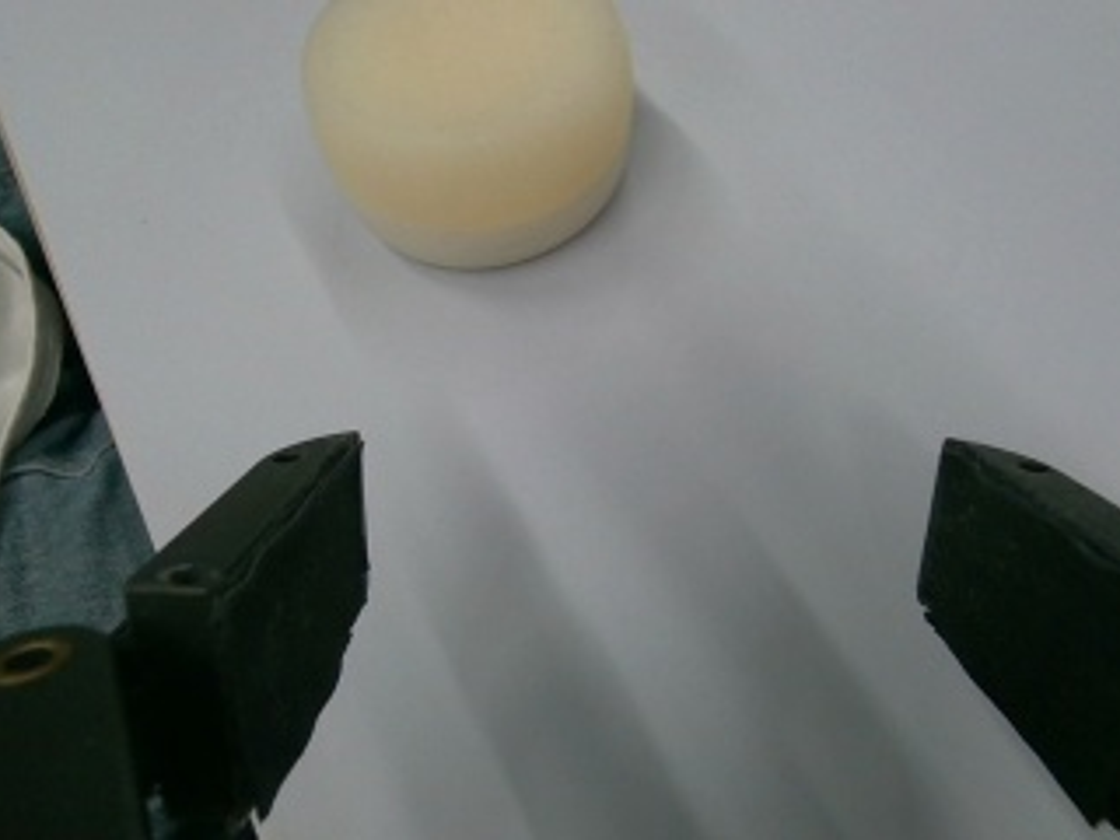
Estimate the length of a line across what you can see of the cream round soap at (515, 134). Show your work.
Physical span: about 6.0 cm
Opposite edges: (316, 134), (628, 134)
Span in the image = 628 - 316 = 312 px
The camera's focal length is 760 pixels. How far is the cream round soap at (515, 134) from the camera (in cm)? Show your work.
Depth = focal length * physical span / span in the image = 760 * 6.0 / 312 = 14.6 cm
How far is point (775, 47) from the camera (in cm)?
18.2
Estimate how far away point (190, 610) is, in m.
0.06
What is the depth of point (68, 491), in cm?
24.5
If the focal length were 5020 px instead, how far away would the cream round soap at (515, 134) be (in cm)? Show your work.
Depth = focal length * physical span / span in the image = 5020 * 6.0 / 312 = 96.5 cm
